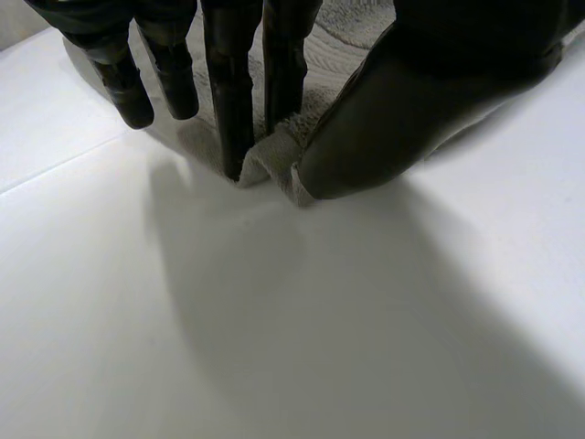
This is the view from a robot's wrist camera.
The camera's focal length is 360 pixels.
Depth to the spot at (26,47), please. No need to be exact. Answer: Maybe 45 cm.
